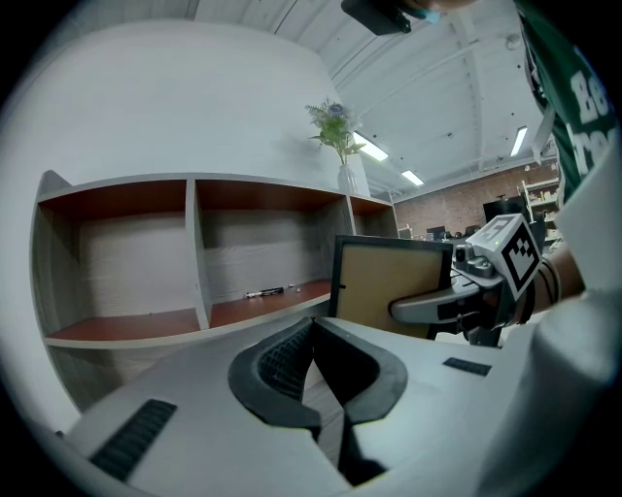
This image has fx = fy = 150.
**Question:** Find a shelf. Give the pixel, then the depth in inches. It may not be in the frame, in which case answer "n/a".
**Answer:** column 277, row 304, 10.6 inches

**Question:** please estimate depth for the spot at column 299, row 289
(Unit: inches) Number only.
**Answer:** 13.7

